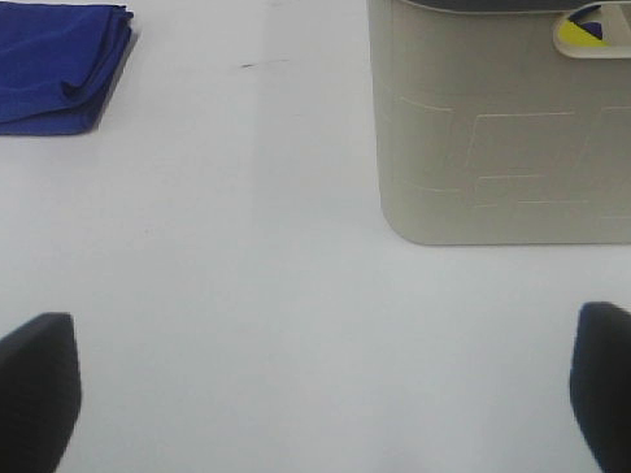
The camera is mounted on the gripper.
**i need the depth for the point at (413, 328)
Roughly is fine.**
400 mm

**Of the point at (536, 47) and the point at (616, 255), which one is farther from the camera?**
the point at (616, 255)

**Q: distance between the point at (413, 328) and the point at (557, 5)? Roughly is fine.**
210 mm

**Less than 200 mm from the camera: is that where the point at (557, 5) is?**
no

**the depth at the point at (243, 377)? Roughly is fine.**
387 mm

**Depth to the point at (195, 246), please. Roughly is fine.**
443 mm

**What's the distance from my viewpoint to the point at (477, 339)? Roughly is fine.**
394 mm

